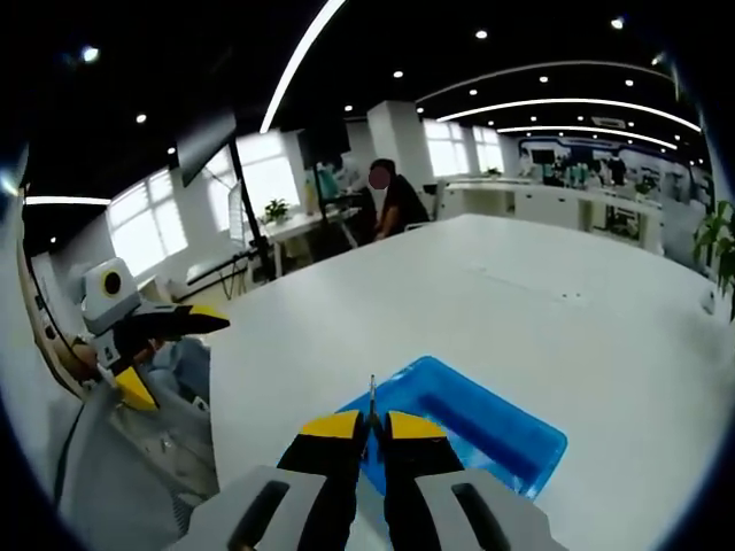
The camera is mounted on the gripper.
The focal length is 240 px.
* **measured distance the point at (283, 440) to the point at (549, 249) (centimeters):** 74.5
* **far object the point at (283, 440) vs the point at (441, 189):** point at (441, 189)
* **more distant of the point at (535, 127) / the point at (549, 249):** point at (535, 127)
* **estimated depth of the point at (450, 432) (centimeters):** 20.0
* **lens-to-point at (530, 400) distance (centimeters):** 20.5
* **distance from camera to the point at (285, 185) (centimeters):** 380.4
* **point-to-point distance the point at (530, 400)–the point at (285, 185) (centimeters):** 446.4
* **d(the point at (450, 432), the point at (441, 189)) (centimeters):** 215.3
